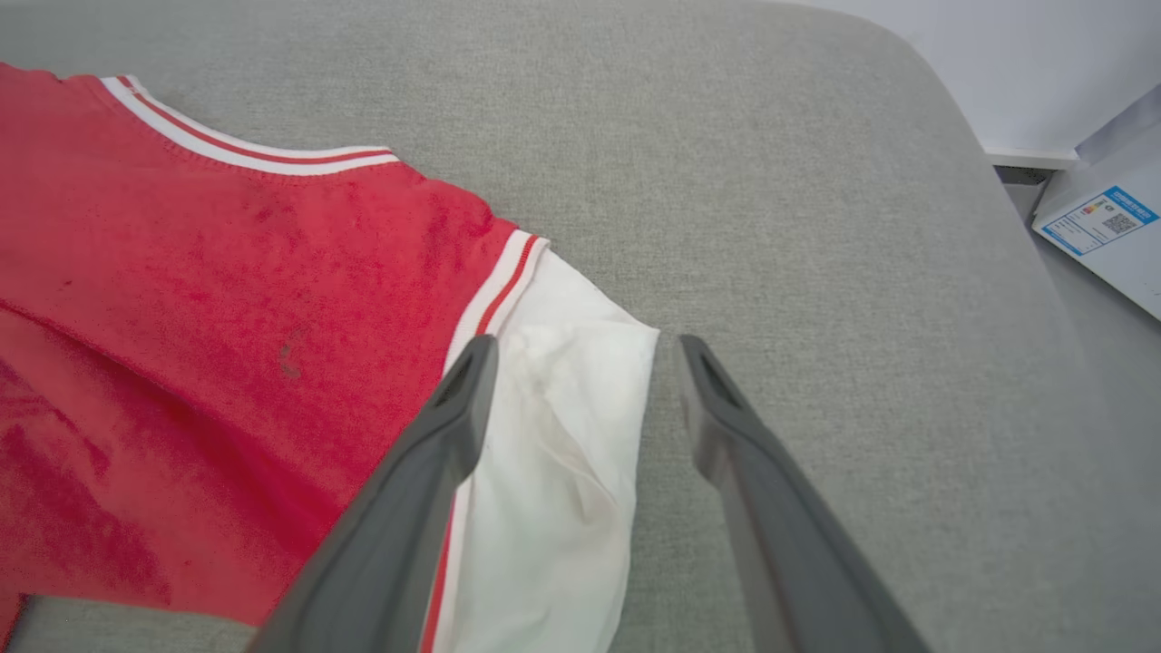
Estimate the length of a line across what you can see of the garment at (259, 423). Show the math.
Actual size ≈ 19.3 cm
Edges: (237, 619), (290, 151)
Size in the image = √((290 - 237)² + (619 - 151)²) = 471 px
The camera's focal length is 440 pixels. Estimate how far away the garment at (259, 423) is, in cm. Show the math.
Depth = focal length × actual size / size in the image = 440 × 19.3 / 471 = 18.0 cm
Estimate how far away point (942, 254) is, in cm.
21.8
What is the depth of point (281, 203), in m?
0.19
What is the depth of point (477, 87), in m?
0.24
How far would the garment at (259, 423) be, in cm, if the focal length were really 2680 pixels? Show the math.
Depth = focal length × actual size / size in the image = 2680 × 19.3 / 471 = 109.8 cm
